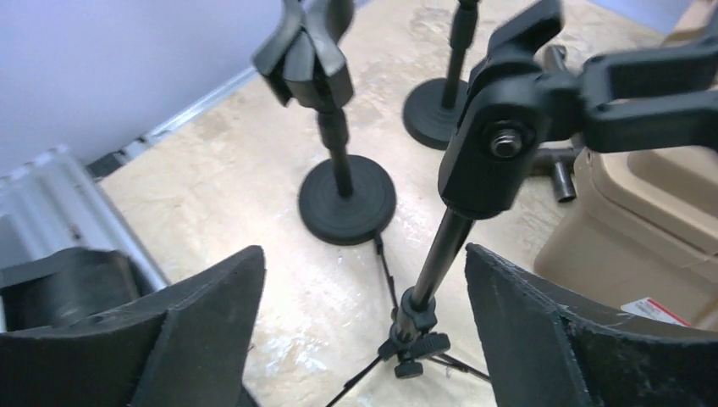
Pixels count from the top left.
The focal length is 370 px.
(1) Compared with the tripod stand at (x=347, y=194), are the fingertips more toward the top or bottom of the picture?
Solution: bottom
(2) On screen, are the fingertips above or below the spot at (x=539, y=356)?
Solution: above
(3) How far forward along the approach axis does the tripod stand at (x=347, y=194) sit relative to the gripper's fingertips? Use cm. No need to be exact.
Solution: around 20 centimeters
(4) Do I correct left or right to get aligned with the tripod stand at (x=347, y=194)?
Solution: left
